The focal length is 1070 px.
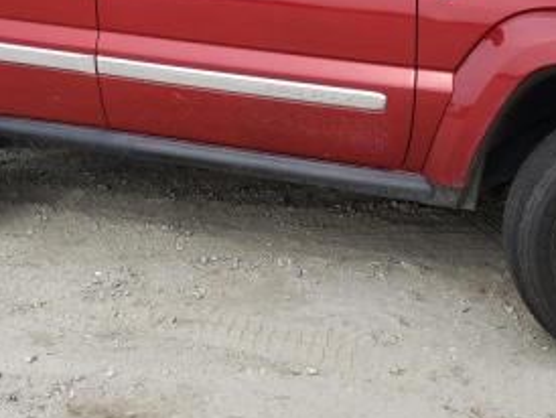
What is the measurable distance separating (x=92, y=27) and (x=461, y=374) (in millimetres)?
1744

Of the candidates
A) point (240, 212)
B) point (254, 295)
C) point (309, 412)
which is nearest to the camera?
point (309, 412)

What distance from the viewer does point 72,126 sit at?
403cm

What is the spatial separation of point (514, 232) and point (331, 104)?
0.72m

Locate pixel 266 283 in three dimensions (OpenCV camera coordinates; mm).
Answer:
(-40, 272, 4026)

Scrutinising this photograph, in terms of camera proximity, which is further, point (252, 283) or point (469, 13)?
point (252, 283)

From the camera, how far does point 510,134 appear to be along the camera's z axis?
11.9 ft

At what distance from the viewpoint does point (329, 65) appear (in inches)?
137

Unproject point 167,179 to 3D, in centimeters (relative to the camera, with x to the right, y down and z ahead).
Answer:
(-51, -14, 499)

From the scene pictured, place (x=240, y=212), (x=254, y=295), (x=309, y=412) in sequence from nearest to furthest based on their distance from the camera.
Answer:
(x=309, y=412) < (x=254, y=295) < (x=240, y=212)

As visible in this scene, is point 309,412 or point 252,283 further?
point 252,283

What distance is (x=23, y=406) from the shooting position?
10.9 feet

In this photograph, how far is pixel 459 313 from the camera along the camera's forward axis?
3807 millimetres

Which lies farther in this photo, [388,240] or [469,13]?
[388,240]

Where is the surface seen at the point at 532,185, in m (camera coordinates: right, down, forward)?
(0.80, -0.07, 3.32)

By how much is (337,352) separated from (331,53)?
981 millimetres

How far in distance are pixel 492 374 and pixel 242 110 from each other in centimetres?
120

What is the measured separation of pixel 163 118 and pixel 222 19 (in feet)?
1.53

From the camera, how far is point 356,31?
3.41 meters

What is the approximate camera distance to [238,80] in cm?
361

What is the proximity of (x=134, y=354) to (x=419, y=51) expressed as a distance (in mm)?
1351

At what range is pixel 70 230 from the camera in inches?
177

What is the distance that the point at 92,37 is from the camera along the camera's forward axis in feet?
12.5
